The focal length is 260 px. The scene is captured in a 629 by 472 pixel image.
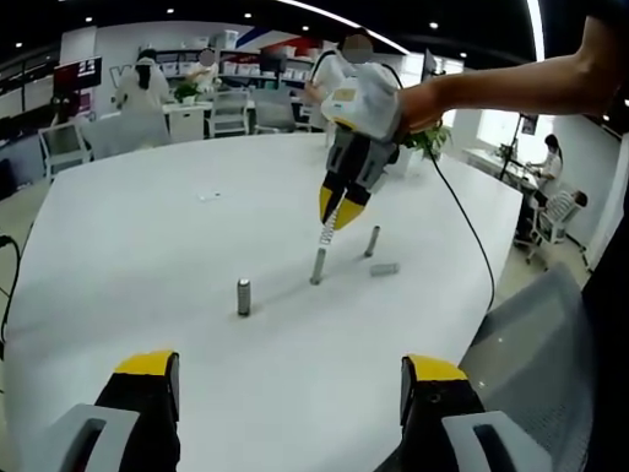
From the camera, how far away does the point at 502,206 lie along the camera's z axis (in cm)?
95.7

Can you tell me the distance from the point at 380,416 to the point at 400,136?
31.0 centimetres

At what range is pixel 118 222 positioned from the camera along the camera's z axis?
0.425 m

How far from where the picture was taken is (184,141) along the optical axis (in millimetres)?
2540

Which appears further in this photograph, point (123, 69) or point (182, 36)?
point (182, 36)

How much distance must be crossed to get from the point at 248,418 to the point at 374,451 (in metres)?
0.129

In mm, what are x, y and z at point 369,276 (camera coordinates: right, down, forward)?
(91, 66, 415)

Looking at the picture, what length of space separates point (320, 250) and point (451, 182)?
3.320ft

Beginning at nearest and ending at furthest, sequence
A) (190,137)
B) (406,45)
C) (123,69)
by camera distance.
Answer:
(190,137) → (123,69) → (406,45)

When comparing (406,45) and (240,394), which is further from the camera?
(406,45)

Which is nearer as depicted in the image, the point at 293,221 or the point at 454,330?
the point at 454,330

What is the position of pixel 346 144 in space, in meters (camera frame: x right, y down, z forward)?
(0.041, -0.114, 0.306)

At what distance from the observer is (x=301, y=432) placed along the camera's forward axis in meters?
0.196

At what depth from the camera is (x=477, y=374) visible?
29.6 cm

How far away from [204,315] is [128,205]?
0.391 m

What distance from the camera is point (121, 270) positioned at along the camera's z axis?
0.323 metres

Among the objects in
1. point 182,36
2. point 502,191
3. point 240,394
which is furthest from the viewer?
point 182,36

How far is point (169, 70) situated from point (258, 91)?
11.580 feet

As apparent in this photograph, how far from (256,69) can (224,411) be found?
623.9cm

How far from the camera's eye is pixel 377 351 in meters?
0.292

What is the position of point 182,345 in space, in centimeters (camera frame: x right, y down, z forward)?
(-15.0, 12.6, 25.1)

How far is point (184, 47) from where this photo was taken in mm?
3801

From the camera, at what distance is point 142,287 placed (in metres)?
0.306
